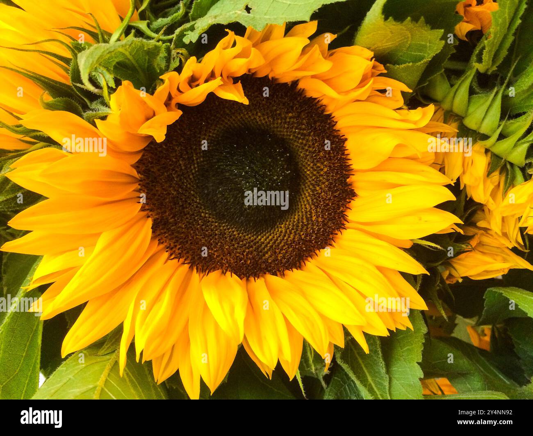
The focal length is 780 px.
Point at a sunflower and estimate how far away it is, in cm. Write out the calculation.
Location: (487, 186)
Opposite edges: (433, 117), (524, 248)
Span in pixels = sqrt((524 - 433)^2 + (248 - 117)^2) = 160 px
True span ≈ 6.5 cm
Distance = focal length * true span / span in pixels = 780 * 6.5 / 160 = 31.7 cm
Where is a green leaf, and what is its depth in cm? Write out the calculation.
Location: (101, 378)
Opposite edges: (47, 379), (164, 388)
Span in pixels = sqrt((164 - 47)^2 + (388 - 379)^2) = 117 px
True span ≈ 4.5 cm
Distance = focal length * true span / span in pixels = 780 * 4.5 / 117 = 30.0 cm
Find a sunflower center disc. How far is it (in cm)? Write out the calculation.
Location: (248, 182)
Opposite edges: (149, 214), (344, 150)
Span in pixels = sqrt((344 - 149)^2 + (214 - 150)^2) = 205 px
True span ≈ 8.2 cm
Distance = focal length * true span / span in pixels = 780 * 8.2 / 205 = 31.2 cm
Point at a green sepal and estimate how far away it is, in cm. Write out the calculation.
Location: (484, 112)
Opposite edges: (475, 130), (497, 87)
Span in pixels = sqrt((497 - 475)^2 + (130 - 87)^2) = 48 px
True span ≈ 1.9 cm
Distance = focal length * true span / span in pixels = 780 * 1.9 / 48 = 30.9 cm
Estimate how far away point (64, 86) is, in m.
0.28
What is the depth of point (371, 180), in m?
0.32
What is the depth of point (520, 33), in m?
0.30
